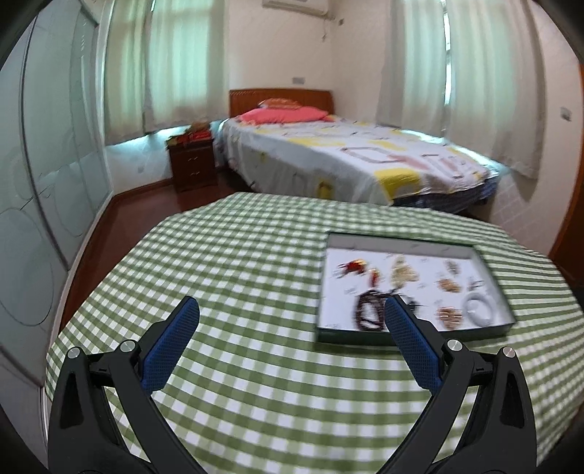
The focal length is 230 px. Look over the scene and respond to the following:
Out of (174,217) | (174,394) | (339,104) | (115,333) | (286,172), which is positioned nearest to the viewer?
(174,394)

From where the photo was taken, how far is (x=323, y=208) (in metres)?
0.56

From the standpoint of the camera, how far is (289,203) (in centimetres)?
64.5

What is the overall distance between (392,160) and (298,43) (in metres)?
2.48

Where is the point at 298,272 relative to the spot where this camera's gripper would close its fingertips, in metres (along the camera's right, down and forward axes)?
(0.010, 0.027, 0.239)

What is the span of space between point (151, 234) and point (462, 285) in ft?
2.19

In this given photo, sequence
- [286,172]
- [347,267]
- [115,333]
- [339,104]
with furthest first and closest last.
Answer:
[339,104] > [286,172] > [347,267] > [115,333]

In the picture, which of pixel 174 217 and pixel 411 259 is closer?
pixel 411 259

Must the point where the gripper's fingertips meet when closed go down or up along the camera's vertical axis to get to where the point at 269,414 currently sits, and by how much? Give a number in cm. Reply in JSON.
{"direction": "down", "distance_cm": 15.3}

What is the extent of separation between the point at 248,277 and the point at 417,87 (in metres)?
2.11

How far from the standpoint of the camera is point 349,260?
390 millimetres

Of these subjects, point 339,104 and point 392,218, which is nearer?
point 392,218

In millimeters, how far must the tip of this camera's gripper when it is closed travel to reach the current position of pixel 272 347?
162

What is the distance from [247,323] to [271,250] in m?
0.17

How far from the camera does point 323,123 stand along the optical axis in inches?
77.17

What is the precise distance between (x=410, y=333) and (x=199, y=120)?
2.50 m

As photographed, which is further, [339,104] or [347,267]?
[339,104]

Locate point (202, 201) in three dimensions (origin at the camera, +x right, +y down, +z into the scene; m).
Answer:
(-0.782, -0.292, 1.827)

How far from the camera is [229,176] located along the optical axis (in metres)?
2.31

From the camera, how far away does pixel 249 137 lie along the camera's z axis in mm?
1449

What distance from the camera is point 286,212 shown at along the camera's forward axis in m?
0.54

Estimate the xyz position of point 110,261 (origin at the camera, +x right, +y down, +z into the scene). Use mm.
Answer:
(-1242, 178, 1153)

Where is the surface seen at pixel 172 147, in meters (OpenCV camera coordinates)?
(-1.093, -0.797, 1.733)

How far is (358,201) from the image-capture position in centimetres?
67.4

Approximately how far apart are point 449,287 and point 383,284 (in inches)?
5.12

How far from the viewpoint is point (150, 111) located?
1621 millimetres

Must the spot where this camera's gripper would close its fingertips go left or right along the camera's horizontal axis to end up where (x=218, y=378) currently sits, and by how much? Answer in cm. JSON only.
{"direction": "left", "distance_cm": 8.5}
